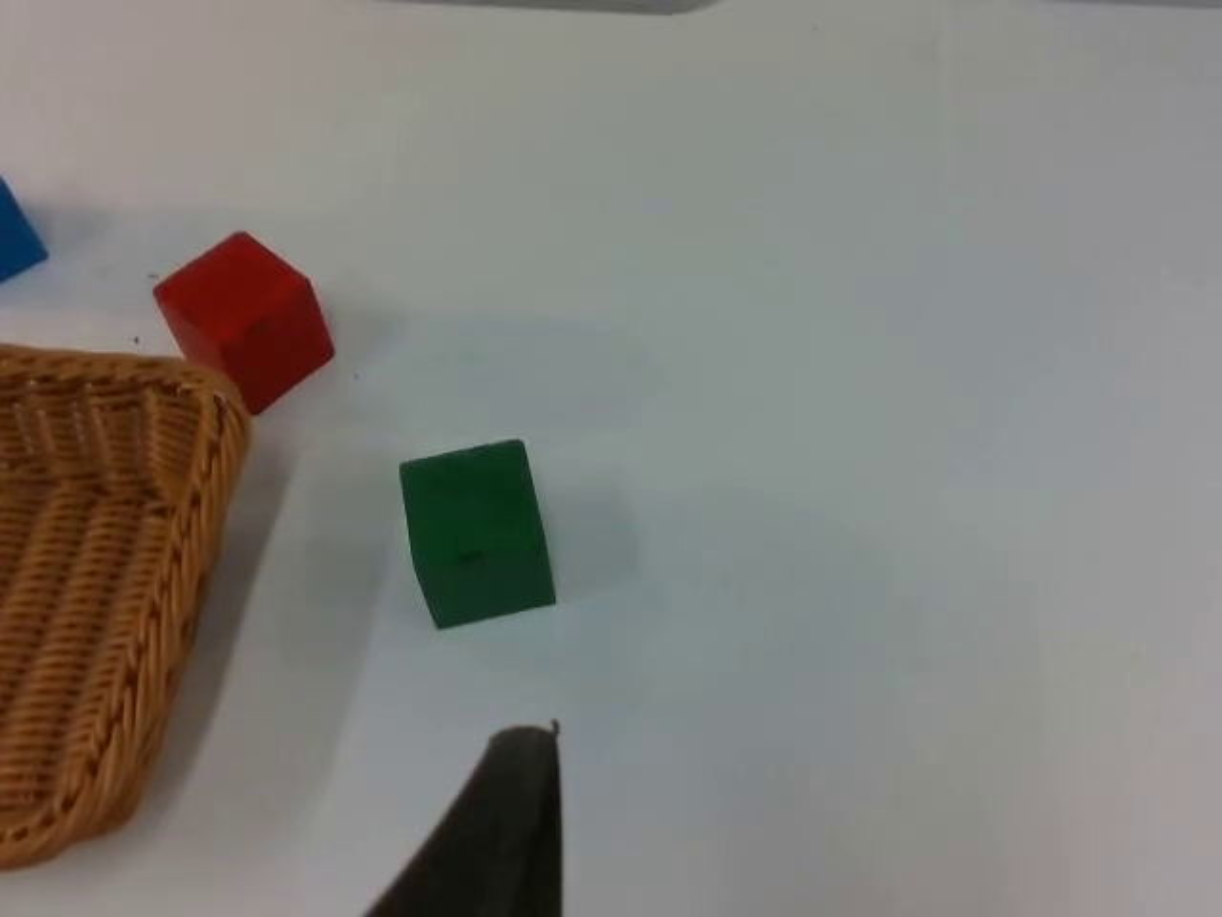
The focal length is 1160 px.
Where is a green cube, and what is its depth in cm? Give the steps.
Pixel: (474, 533)
Opposite edges: (457, 452), (494, 618)
Apparent size = √((494 - 457)² + (618 - 452)²) = 170 px
Real size ≈ 6.6 cm
Distance = focal length · real size / apparent size = 1160 · 6.6 / 170 = 45.0 cm
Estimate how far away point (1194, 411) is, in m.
0.50
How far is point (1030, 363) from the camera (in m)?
0.52
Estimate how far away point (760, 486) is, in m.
0.49
